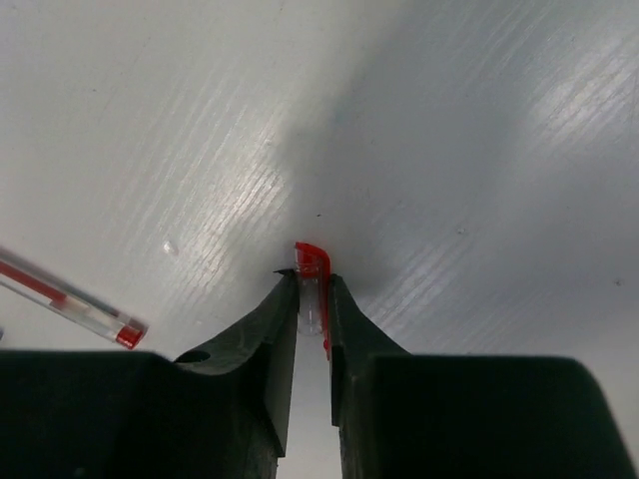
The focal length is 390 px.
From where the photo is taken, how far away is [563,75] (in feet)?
0.395

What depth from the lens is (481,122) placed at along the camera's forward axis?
4.97 inches

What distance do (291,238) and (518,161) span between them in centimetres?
8.2

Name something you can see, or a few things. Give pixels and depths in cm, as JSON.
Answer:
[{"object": "thin red pen", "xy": [313, 267], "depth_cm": 14.6}, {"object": "table", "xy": [470, 120], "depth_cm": 12.6}]

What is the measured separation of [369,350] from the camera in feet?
0.265

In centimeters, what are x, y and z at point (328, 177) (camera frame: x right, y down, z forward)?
(0.0, -2.0, 13.5)

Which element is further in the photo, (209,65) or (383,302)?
(383,302)

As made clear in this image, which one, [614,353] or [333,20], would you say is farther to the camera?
[614,353]

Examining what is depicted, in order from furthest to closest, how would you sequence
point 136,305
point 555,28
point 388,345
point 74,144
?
1. point 136,305
2. point 74,144
3. point 555,28
4. point 388,345

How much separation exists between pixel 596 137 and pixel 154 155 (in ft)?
0.486

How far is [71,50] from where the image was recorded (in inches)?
4.97

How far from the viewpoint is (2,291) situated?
15.8 cm

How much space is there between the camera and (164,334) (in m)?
0.160

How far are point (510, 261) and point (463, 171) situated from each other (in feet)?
0.127

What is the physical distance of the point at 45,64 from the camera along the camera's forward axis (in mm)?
128

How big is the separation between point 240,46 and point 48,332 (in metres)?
0.141

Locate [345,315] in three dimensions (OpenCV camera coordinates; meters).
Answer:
(0.005, 0.021, 0.104)

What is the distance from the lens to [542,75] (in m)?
0.121
